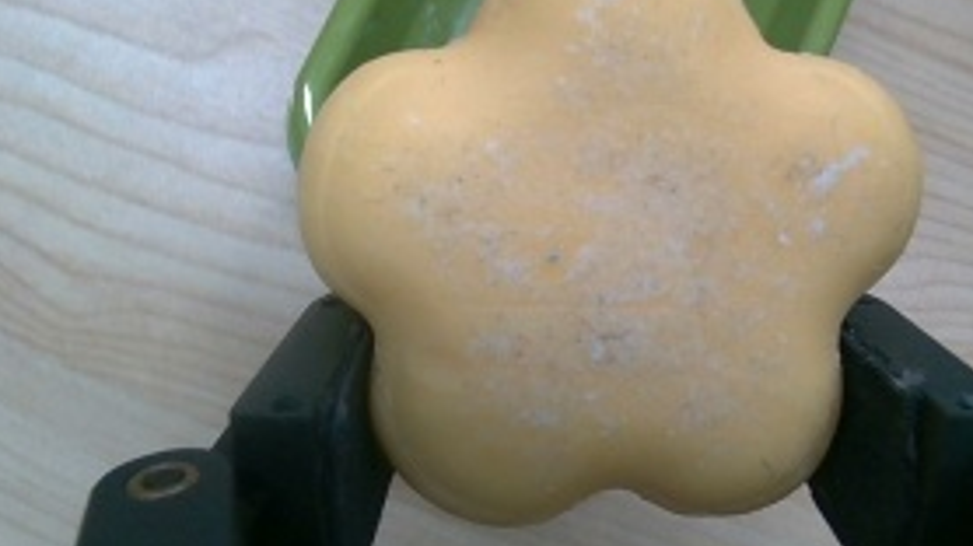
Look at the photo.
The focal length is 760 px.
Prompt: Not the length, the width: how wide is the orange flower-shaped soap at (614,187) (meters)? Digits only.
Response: 0.062

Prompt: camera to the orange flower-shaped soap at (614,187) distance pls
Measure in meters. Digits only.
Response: 0.075

